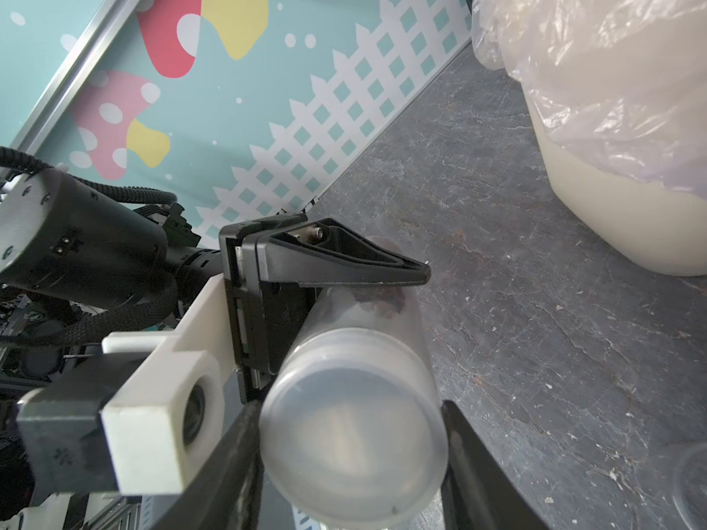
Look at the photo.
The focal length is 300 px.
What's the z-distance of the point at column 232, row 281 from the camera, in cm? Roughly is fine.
about 15 centimeters
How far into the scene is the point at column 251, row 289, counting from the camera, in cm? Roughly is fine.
about 15 centimeters
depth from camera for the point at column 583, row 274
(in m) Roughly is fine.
about 0.32 meters
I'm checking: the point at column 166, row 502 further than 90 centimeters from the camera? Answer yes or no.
no
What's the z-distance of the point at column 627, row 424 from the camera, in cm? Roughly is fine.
about 26 centimeters
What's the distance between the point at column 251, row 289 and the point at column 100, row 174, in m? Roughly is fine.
about 0.61 meters
